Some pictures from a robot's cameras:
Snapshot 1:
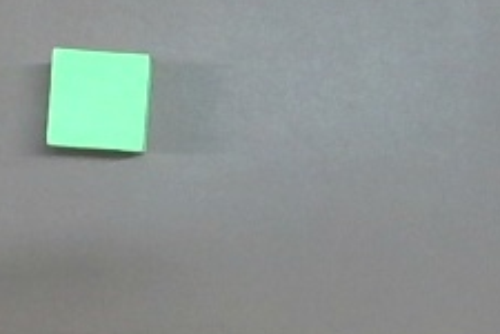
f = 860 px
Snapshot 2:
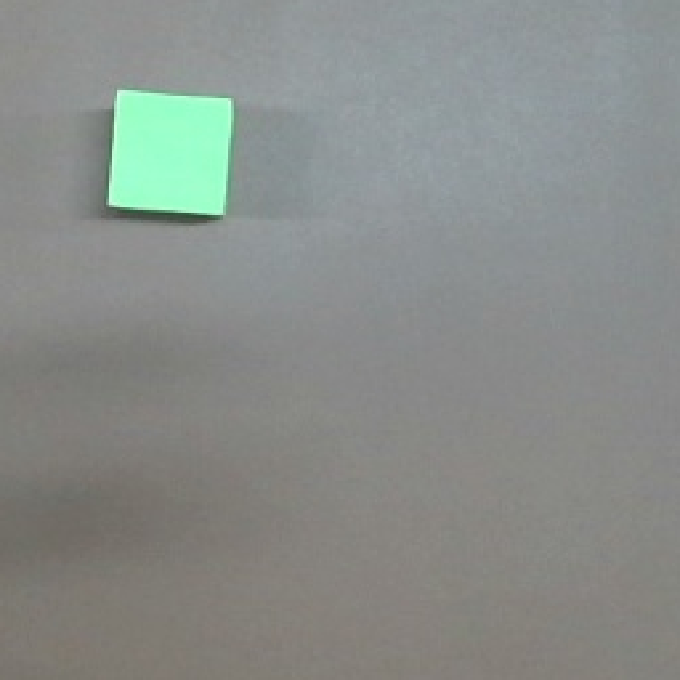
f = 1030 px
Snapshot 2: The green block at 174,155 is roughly 64 millimeters across.
